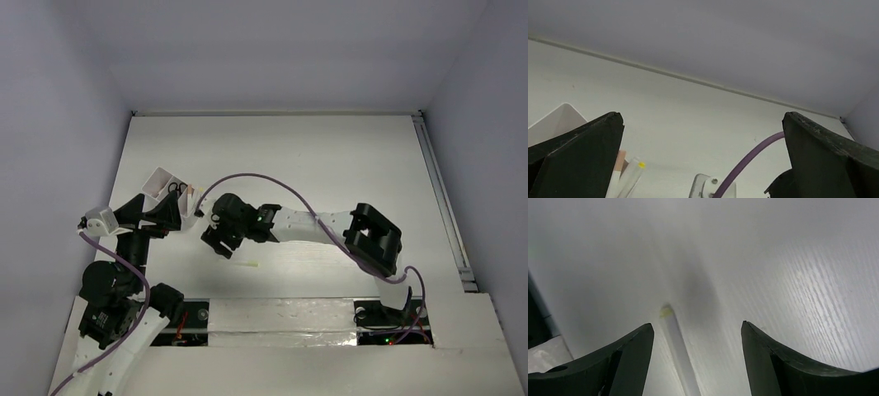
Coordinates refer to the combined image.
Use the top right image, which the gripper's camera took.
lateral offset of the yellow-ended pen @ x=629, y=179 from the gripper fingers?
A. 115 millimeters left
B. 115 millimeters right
A
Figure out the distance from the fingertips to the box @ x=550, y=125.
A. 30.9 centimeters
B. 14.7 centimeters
A
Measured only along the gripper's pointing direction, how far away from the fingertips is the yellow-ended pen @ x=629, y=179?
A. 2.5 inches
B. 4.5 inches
A
